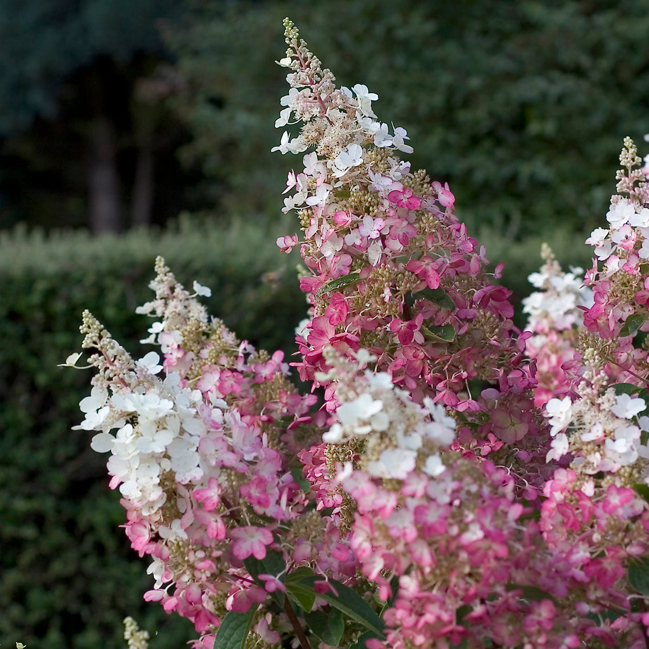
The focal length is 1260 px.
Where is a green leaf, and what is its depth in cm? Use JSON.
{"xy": [350, 604], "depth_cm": 78.2}
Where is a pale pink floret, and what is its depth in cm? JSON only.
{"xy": [250, 541], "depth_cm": 76.4}
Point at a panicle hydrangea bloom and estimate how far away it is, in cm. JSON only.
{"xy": [398, 265], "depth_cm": 87.1}
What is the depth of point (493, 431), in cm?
87.7
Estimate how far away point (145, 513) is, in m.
0.776
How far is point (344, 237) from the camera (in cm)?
86.6
